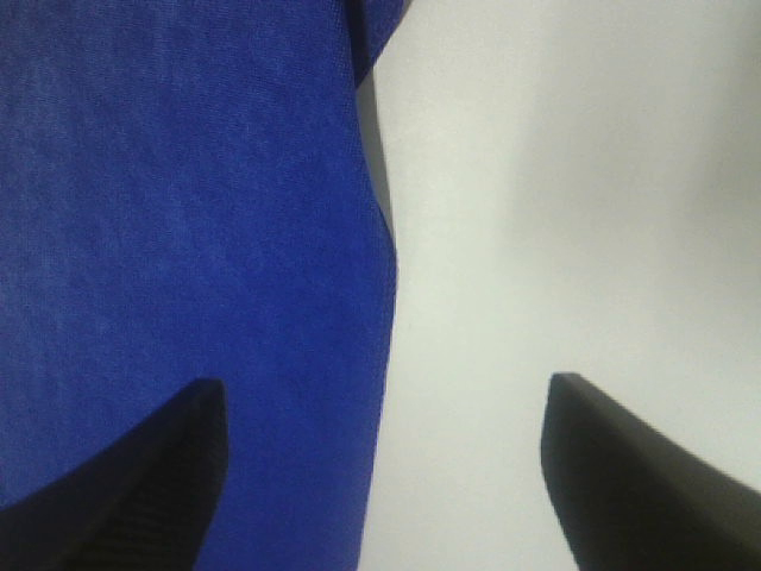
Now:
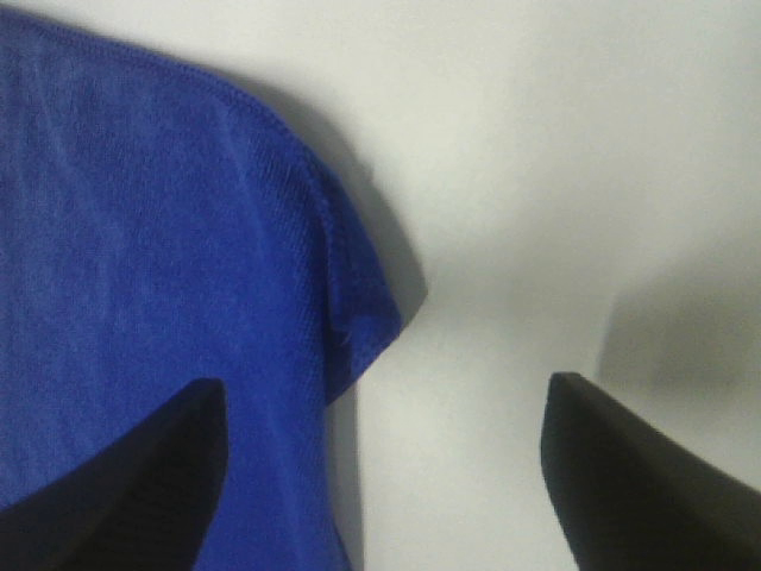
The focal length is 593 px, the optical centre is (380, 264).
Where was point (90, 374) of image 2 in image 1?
[146, 134]
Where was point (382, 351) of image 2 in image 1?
[388, 29]
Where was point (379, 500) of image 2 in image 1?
[397, 158]
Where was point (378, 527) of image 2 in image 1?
[398, 181]
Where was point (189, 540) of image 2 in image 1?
on the gripper
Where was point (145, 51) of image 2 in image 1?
out of view
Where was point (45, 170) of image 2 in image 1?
out of view
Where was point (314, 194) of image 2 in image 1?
out of view
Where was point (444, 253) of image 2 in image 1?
out of view
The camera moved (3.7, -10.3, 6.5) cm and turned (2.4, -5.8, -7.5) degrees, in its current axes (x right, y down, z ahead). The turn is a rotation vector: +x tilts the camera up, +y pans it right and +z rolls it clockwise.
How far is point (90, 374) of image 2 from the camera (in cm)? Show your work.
In image 1: (146, 134)
Lens distortion: small
Without the rotation = (146, 134) rotated by (-2.4, 5.8, 7.5) degrees = (231, 139)
Disparity in y = 139 − 374 = -235 px
Pixels from centre = 139 − 264 = -125 px
Depth = (focal length × move down − pixels from centre × move ahead) / disparity = (593 × (-10.3) − (-125) × 6.5) / (-235) = (-6107.9 − (-812.5)) / (-235) = -5295.4 / (-235) = 22.5 cm
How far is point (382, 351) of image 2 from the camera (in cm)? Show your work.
In image 1: (388, 29)
Lens distortion: small
Without the rotation = (388, 29) rotated by (-2.4, 5.8, 7.5) degrees = (476, 62)
Disparity in y = 62 − 351 = -289 px
Pixels from centre = 62 − 264 = -202 px
Depth = (focal length × move down − pixels from centre × move ahead) / disparity = (593 × (-10.3) − (-202) × 6.5) / (-289) = (-6107.9 − (-1313)) / (-289) = -4794.9 / (-289) = 16.6 cm
